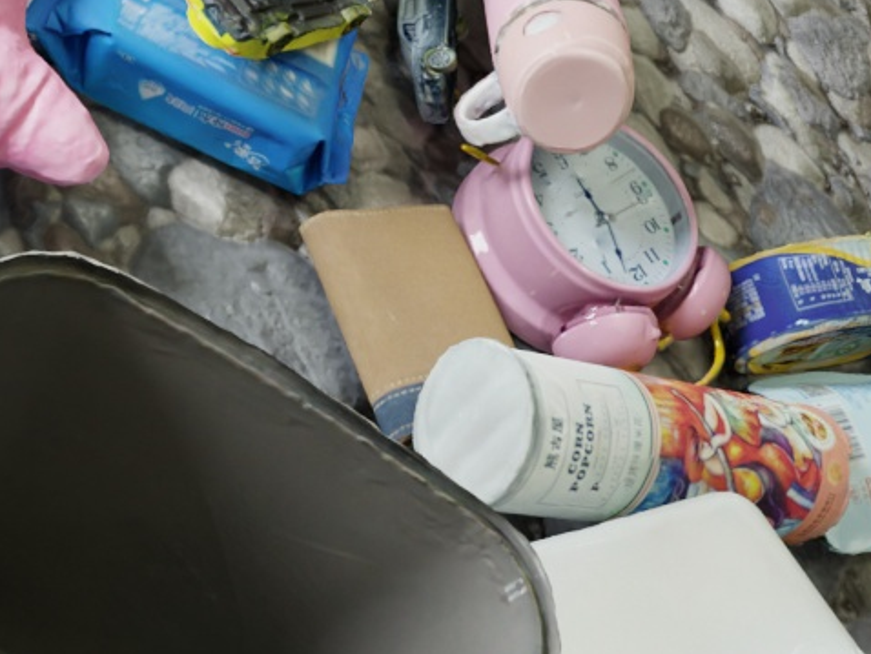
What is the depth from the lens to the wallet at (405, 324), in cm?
75.6
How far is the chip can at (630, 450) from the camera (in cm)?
74.0
